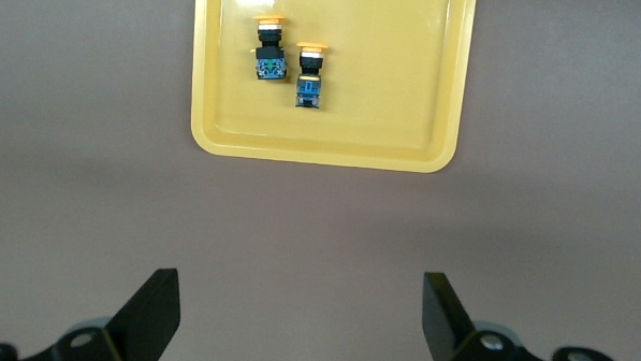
In the left-right direction, the yellow tray near (390, 10) is displaced from the claw by 8.7 centimetres right.
The approach depth from the fingertips to the yellow tray near (390, 10) is about 38.0 centimetres.
The gripper's vertical error to the yellow tray near (390, 10), expressed in its own frame, is 16.7 centimetres up.
